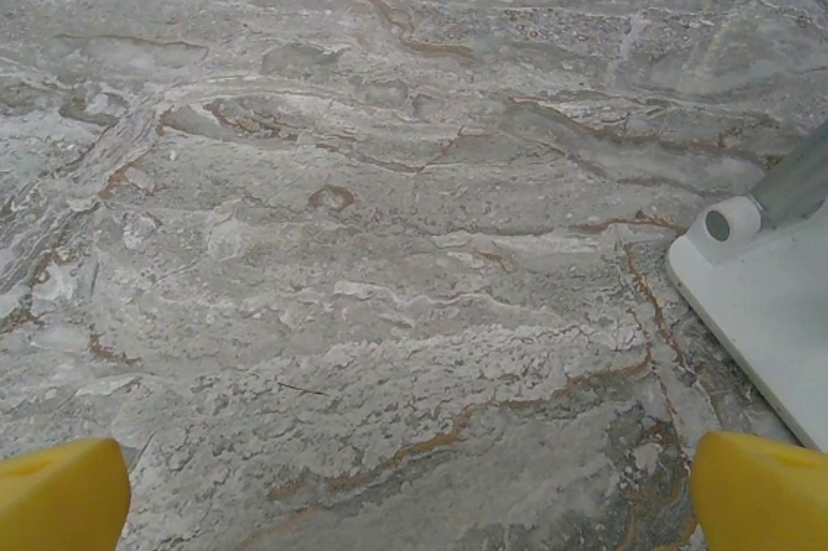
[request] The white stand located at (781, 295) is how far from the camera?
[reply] 167 millimeters
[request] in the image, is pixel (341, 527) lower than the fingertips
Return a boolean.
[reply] True
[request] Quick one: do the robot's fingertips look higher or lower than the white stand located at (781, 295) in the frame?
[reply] Lower
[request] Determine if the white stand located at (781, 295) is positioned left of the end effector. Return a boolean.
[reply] False
